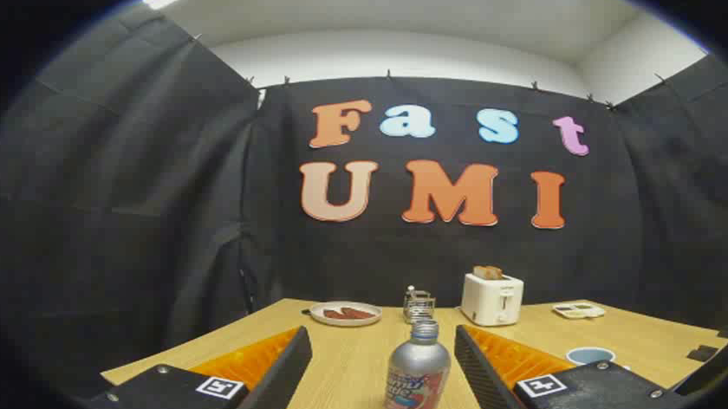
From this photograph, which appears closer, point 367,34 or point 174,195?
point 174,195

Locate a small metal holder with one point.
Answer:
[418, 304]

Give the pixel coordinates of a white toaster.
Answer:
(492, 298)

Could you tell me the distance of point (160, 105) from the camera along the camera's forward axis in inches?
26.54

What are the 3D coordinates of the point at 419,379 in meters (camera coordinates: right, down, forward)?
(0.056, 0.207, 0.237)

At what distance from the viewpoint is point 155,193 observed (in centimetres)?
71.0

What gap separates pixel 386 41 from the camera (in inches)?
52.17

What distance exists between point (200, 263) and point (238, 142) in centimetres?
57.2

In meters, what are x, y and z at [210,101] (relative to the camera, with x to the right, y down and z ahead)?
(-0.576, -0.458, 0.894)

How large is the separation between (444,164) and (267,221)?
705 mm

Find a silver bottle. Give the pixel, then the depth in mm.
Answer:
[416,378], 238 mm

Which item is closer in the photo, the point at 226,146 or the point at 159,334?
the point at 159,334

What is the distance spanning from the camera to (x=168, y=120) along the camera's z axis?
72.2cm

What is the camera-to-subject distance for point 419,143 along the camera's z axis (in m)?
1.010

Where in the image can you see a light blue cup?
[589,355]

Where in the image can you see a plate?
(346, 314)

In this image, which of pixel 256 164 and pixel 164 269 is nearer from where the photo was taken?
pixel 164 269

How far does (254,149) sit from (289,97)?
11.89 inches

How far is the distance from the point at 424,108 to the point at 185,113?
872 mm

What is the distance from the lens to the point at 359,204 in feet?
3.325

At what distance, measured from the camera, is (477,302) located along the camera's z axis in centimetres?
66.4

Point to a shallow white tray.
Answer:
(578, 310)

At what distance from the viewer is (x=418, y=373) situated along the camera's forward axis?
23.8 cm
